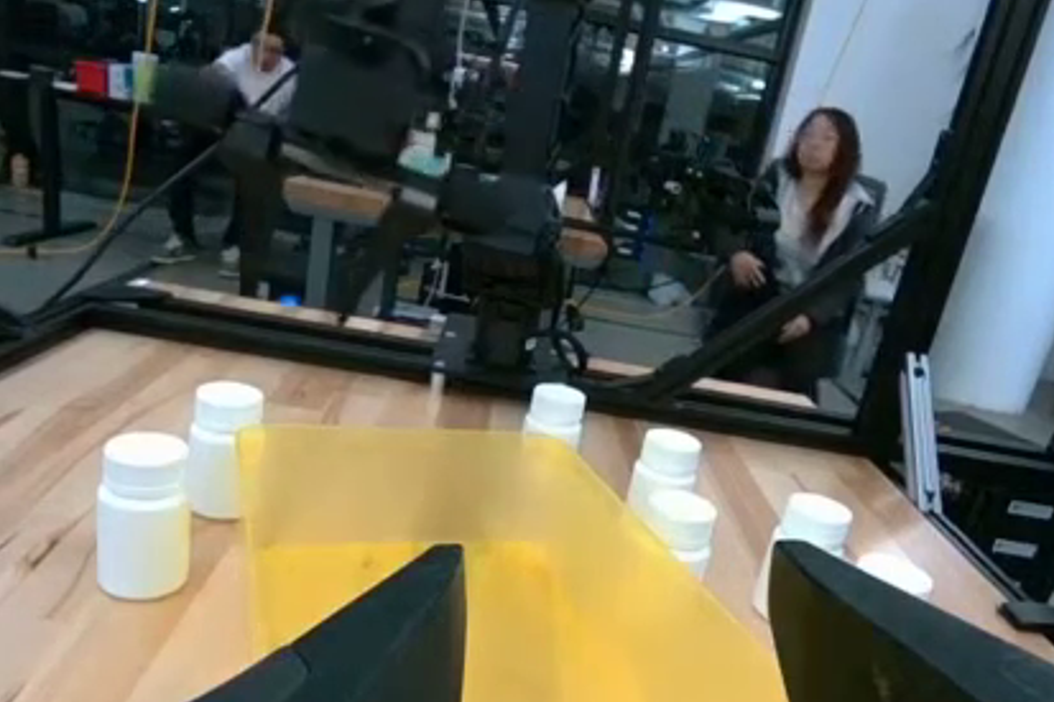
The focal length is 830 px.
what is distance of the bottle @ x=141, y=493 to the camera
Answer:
Looks like 36.3 centimetres.
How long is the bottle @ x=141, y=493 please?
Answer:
7.7 centimetres or so.
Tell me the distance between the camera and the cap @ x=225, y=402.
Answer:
Looks like 44.7 centimetres.
